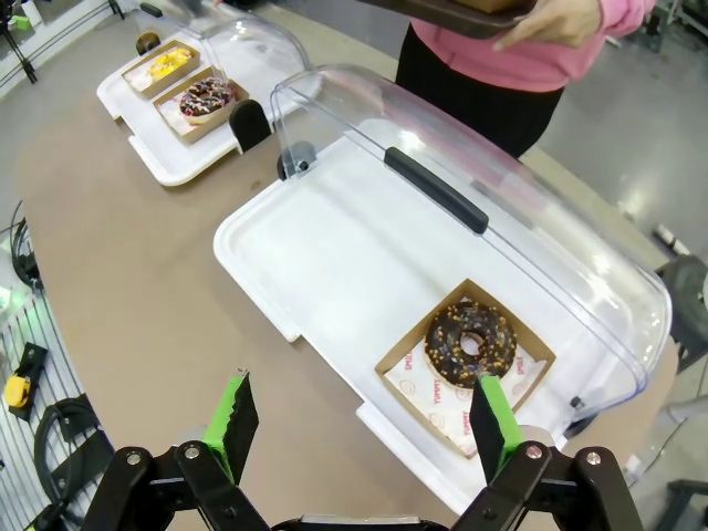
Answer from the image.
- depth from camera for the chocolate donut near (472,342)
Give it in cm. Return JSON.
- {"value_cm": 39.2}
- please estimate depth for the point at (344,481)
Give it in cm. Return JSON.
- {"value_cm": 36.6}
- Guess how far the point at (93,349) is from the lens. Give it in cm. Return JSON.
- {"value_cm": 44.4}
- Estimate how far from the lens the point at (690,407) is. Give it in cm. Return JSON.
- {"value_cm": 107.4}
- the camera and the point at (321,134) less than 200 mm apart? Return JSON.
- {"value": false}
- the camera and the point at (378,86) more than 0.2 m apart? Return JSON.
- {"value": true}
